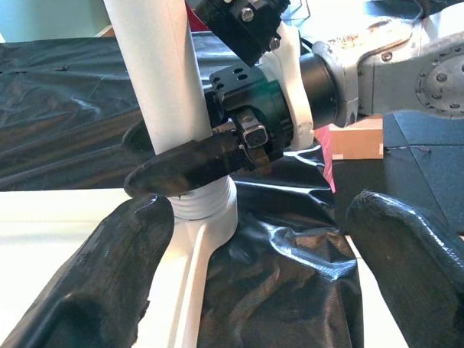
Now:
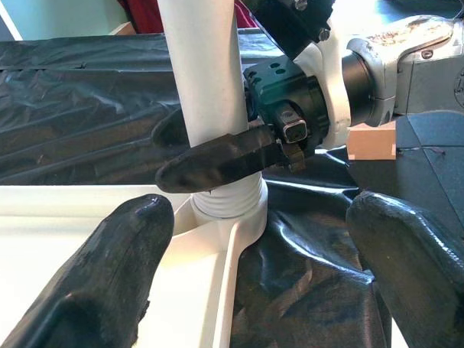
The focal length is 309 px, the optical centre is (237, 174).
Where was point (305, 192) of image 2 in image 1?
[276, 192]
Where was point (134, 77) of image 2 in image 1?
[114, 80]
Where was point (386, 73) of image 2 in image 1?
[346, 76]
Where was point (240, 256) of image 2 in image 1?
[210, 257]
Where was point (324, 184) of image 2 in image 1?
[296, 185]
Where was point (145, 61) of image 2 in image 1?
hidden
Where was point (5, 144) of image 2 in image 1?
out of view
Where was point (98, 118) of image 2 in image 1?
[77, 122]
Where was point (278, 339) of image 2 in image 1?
[244, 337]
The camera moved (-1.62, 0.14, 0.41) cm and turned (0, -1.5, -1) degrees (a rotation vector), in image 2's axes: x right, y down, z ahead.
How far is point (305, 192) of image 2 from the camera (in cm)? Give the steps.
Match in image 1: (276, 192)
Lens distortion: small
Without the rotation = (276, 192) rotated by (0, 1.5, 1) degrees = (284, 193)
Parallax in x = 284 − 305 = -21 px
Pixels from centre = 284 − 237 = 47 px
Depth = (focal length × move right − pixels from centre × move ahead) / parallax = (309 × (-1.62) − 47 × 0.41) / (-21) = (-500.58 − 19.27) / (-21) = -519.85 / (-21) = 24.8 cm
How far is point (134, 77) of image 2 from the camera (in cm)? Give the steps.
Match in image 1: (114, 80)
Lens distortion: small
Without the rotation = (114, 80) rotated by (0, 1.5, 1) degrees = (125, 79)
Parallax in x = 125 − 134 = -9 px, too small to triangulate
Estimated depth ≈ 48.2 cm
